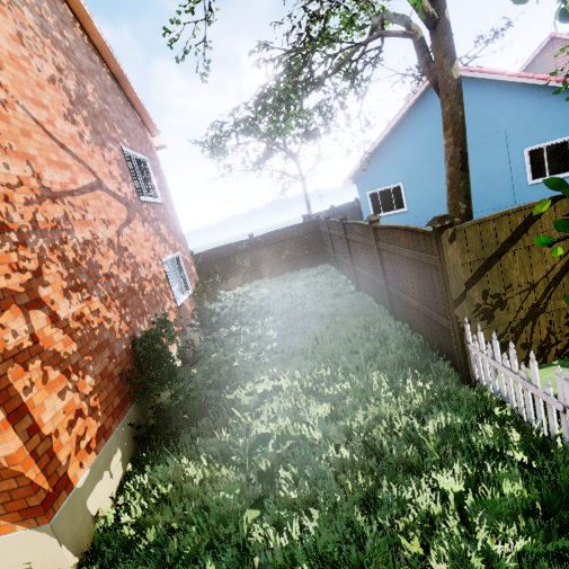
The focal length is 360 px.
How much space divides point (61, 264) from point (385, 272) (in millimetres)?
6436

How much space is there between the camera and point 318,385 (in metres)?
6.18

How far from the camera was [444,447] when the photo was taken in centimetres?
413

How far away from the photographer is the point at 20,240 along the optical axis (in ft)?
14.8

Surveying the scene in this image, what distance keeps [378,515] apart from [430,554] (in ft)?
1.77

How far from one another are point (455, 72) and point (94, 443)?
9414mm

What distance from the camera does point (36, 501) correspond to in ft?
12.0

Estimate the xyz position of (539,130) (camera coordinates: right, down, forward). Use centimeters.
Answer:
(956, -580, 1406)

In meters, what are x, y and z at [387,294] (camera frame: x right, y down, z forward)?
(2.37, 0.25, 8.49)

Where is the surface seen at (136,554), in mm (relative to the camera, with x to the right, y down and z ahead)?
(-1623, 2970, 3843)

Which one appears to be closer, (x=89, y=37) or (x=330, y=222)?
(x=89, y=37)

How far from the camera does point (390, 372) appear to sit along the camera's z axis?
6.06 meters

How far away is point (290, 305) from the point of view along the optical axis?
12.2 meters

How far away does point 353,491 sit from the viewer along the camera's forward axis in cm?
396

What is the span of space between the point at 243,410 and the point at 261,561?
305 cm

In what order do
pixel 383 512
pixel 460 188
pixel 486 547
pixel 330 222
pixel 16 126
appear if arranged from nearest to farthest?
pixel 486 547 < pixel 383 512 < pixel 16 126 < pixel 460 188 < pixel 330 222

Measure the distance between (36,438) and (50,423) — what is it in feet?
0.89

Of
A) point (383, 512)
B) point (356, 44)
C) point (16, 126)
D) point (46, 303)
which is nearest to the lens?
point (383, 512)

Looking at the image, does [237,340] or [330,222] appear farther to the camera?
[330,222]

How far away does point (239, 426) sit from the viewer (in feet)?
18.2

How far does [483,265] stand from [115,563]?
5.73 m

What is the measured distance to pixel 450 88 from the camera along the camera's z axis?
25.3ft
